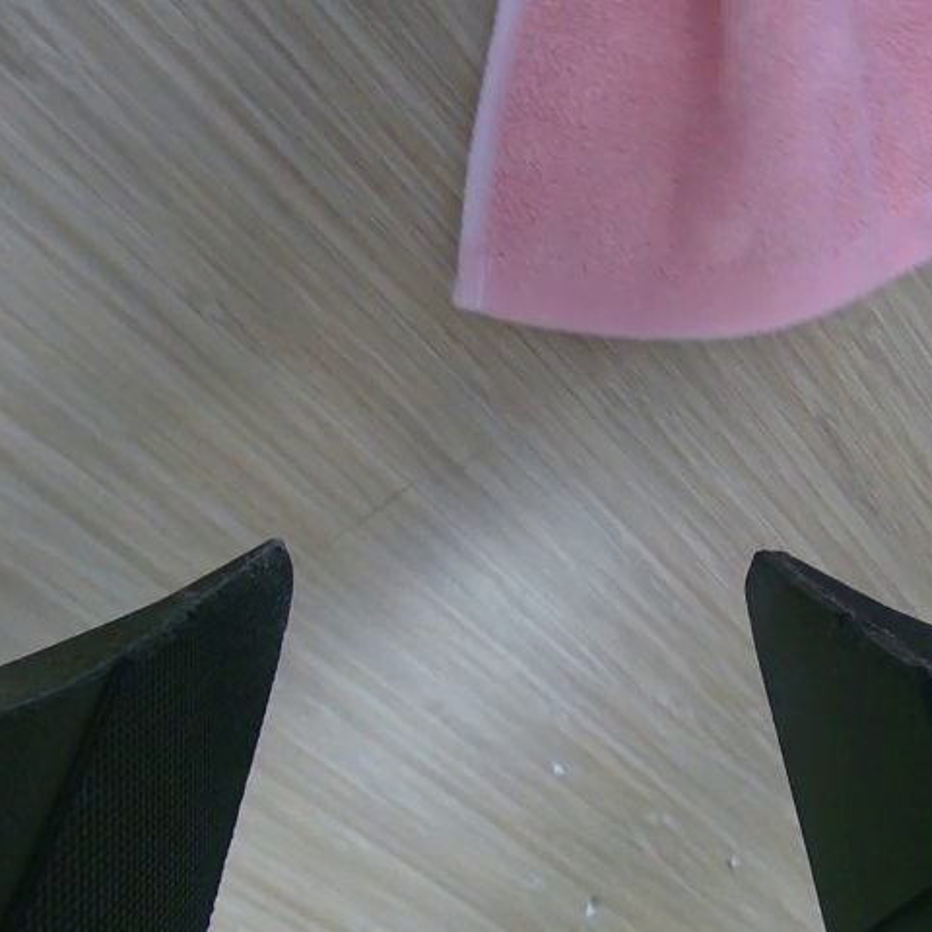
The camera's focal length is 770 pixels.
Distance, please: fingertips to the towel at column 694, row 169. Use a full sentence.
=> Measured from the fingertips, the towel at column 694, row 169 is 101 mm away.
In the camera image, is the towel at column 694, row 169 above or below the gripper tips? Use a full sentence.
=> In the camera image, the towel at column 694, row 169 is above the gripper tips.
